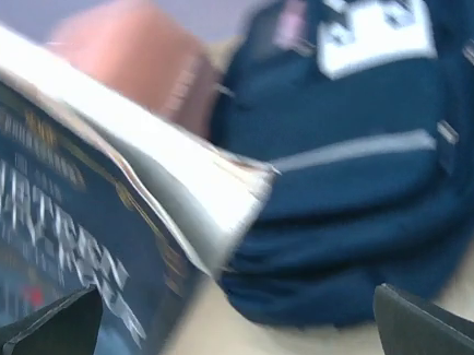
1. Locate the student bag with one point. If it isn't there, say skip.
column 386, row 144
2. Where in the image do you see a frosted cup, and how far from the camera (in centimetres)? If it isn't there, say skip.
skip
